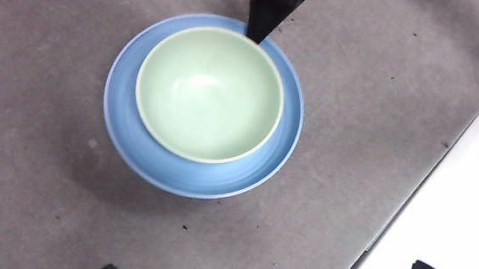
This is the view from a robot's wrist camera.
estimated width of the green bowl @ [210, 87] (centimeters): 14.5
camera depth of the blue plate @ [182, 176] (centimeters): 38.5
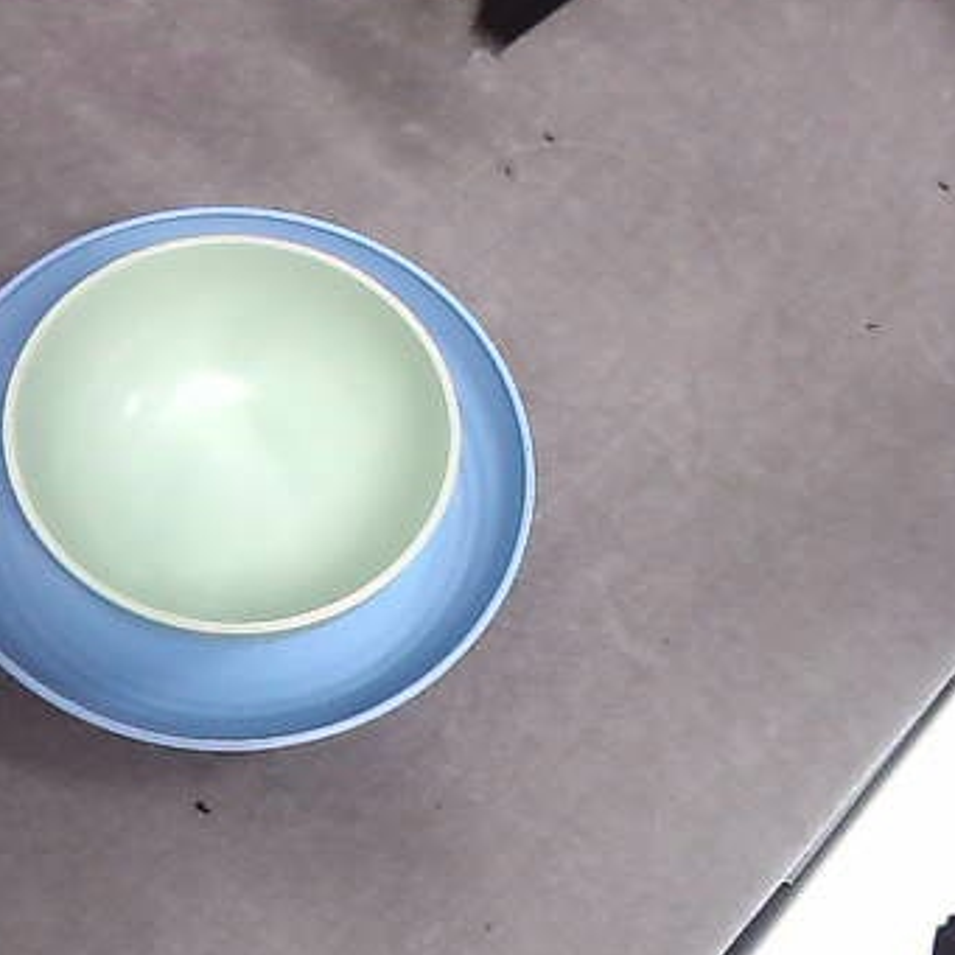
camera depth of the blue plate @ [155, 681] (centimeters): 39.6
